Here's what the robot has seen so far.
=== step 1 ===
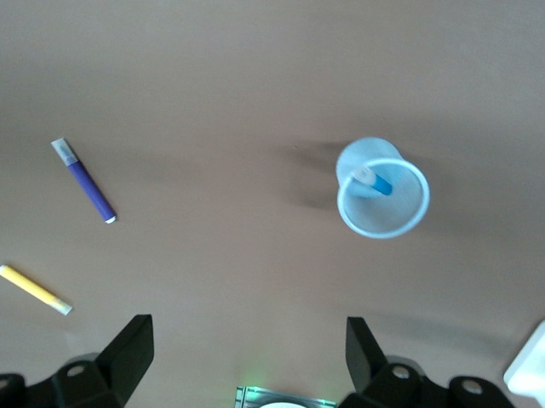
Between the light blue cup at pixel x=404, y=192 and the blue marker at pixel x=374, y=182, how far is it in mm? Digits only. 80
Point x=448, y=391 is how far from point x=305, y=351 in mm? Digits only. 520
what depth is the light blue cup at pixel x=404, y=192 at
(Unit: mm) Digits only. 386
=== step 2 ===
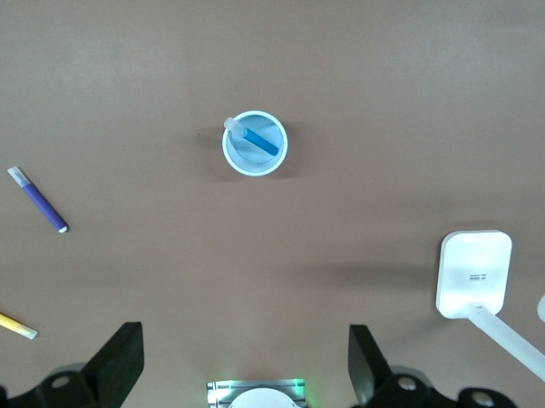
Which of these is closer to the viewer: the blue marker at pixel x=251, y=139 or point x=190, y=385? blue marker at pixel x=251, y=139
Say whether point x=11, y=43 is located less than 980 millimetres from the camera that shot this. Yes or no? Yes
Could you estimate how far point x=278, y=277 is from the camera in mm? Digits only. 642
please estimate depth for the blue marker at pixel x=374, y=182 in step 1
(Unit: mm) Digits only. 328
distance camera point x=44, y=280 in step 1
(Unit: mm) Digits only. 565
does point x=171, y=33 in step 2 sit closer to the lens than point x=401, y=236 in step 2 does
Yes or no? Yes
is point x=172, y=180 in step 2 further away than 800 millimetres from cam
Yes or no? No
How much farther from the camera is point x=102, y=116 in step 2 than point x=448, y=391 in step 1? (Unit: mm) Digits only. 470
